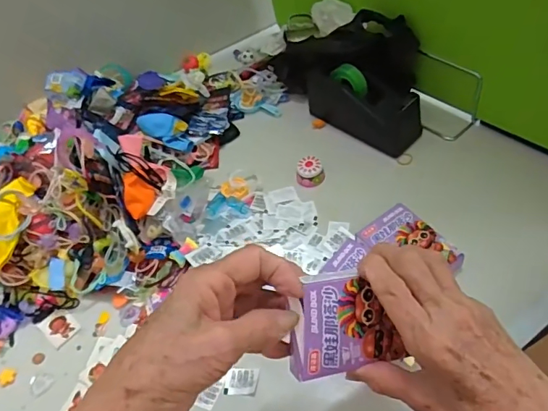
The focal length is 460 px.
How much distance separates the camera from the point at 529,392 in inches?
10.03

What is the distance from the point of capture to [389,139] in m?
0.583

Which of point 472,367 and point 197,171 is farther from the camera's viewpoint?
point 197,171

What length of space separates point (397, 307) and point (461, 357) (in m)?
0.045

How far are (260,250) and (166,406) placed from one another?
0.100 meters

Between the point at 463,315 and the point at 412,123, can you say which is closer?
the point at 463,315

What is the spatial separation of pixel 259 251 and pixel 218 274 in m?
0.031

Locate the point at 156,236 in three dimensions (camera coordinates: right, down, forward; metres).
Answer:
(-0.127, 0.033, 0.515)

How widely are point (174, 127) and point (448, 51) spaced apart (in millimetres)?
362

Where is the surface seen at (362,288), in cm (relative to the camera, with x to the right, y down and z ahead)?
(5.9, 5.6, 30.9)

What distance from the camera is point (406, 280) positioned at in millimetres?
288

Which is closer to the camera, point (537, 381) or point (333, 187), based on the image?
point (537, 381)

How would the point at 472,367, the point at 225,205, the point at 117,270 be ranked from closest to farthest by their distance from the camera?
the point at 472,367 → the point at 117,270 → the point at 225,205

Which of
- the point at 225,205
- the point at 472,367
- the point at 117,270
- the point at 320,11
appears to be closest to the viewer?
the point at 472,367

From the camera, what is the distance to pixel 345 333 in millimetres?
307

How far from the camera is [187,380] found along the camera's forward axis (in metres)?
0.236

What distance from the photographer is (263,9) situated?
78.4 cm

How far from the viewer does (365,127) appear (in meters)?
0.605

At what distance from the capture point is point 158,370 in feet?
0.761

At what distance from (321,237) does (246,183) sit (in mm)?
122

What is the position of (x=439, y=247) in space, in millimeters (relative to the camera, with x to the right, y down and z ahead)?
(169, 43, 465)

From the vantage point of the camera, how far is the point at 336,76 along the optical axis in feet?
1.927

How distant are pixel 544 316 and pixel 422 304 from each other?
23.5 cm
